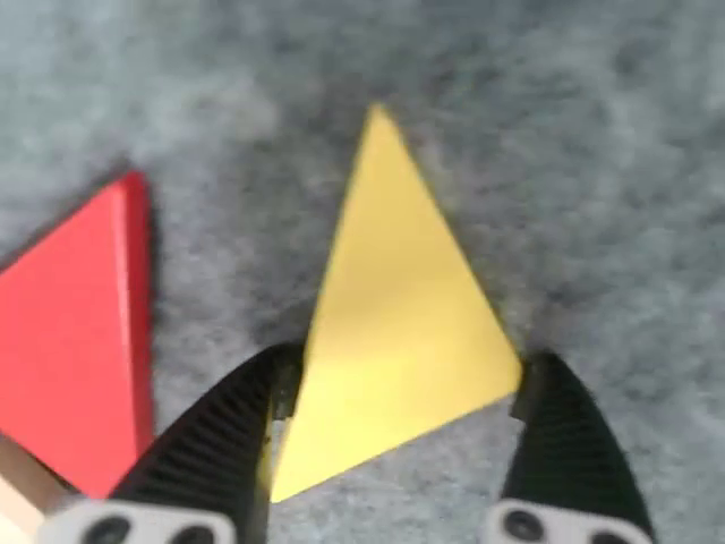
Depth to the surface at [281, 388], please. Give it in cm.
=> 10.9 centimeters
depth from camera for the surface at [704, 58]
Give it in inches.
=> 3.3 inches
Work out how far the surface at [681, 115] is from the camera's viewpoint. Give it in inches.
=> 3.5 inches
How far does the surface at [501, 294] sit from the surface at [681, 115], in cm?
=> 4.5 centimeters
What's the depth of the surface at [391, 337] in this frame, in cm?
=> 11.2 centimeters
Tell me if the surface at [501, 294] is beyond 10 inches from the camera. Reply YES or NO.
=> NO
